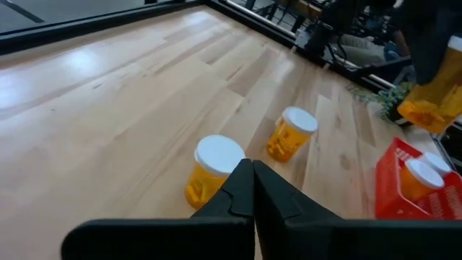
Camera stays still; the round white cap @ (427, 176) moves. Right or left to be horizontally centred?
Left.
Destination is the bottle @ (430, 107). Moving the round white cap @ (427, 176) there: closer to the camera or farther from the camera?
Closer.
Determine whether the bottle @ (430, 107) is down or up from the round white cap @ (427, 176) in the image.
Up.
